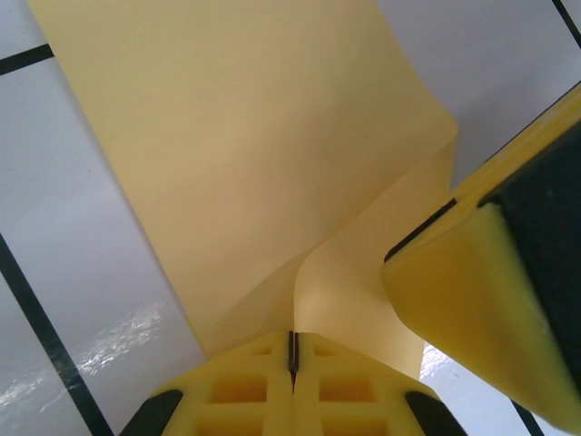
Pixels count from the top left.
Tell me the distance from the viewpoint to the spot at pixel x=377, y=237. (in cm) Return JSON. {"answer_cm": 10.4}
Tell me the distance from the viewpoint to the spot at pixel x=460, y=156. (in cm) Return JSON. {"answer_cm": 11.6}
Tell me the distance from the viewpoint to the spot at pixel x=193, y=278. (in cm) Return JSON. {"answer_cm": 9.4}
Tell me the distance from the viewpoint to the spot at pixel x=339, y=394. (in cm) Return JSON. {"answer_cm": 7.2}
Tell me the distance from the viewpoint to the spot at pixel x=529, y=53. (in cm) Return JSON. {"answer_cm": 12.8}
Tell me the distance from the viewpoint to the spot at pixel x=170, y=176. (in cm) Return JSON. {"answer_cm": 9.6}
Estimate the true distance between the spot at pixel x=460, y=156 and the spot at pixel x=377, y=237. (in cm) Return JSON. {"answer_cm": 4.1}
